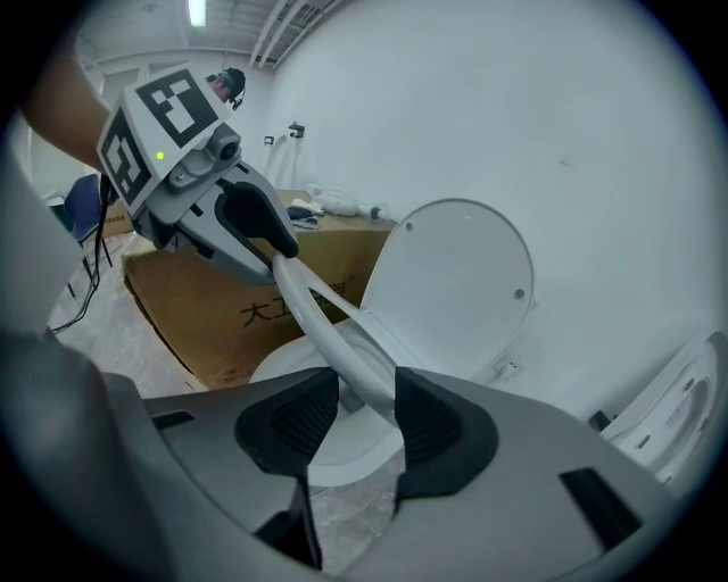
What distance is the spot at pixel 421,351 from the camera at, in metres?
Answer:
0.415 m
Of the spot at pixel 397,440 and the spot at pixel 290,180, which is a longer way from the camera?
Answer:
the spot at pixel 290,180
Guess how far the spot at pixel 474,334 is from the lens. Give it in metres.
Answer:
0.314 m
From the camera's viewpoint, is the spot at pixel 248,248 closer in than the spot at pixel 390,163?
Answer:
yes
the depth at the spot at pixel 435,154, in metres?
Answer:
0.492 m
